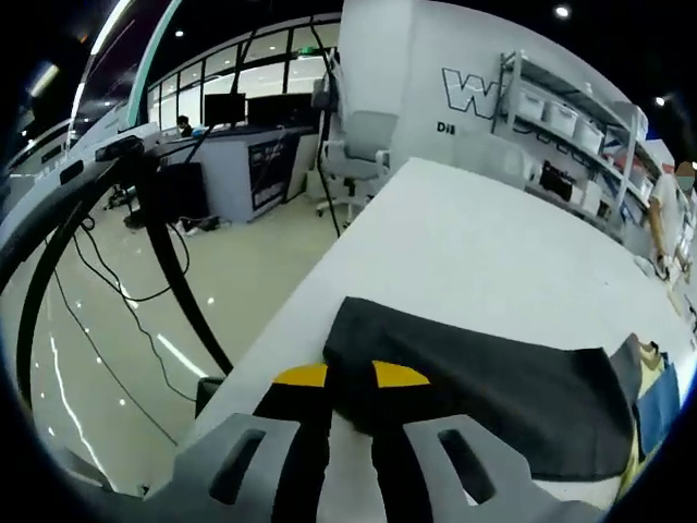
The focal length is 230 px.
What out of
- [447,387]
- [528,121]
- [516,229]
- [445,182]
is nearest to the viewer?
[447,387]

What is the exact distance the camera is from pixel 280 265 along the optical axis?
1386 mm

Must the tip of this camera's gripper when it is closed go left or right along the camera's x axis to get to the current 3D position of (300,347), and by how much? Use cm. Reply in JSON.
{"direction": "left", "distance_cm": 3.4}

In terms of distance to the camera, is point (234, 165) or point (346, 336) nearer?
point (346, 336)

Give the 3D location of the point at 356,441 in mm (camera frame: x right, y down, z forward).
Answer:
(1, 97, 97)

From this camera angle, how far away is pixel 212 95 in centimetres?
143.7

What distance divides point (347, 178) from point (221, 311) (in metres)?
1.368

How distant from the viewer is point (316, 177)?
2.146 metres

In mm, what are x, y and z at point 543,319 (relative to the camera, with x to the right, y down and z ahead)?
(199, 61, 176)

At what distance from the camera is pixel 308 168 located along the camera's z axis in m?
2.144

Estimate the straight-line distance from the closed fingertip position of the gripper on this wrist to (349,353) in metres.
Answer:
0.011

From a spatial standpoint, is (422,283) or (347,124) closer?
(422,283)

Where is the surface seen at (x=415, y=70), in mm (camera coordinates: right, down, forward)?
(621, -1927, 1683)

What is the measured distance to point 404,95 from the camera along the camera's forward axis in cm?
169.5

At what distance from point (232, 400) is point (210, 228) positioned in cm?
195.9

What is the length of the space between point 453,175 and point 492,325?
0.602 m

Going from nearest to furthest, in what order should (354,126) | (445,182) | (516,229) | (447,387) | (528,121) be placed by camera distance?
(447,387) < (516,229) < (445,182) < (528,121) < (354,126)

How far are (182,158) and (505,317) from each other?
241.3 cm

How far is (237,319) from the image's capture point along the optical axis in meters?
1.007

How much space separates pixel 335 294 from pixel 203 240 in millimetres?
1792

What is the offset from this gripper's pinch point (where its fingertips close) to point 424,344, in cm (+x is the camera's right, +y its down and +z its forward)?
(5.1, 0.7, 2.3)

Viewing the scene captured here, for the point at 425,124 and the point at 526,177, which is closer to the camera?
the point at 526,177

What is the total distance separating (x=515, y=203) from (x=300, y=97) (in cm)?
279.6

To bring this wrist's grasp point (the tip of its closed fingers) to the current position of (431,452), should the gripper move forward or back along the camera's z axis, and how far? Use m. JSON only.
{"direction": "back", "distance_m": 0.081}

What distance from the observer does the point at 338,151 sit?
201.0cm

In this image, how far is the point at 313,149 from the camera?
2043 millimetres

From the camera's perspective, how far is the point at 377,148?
6.052ft
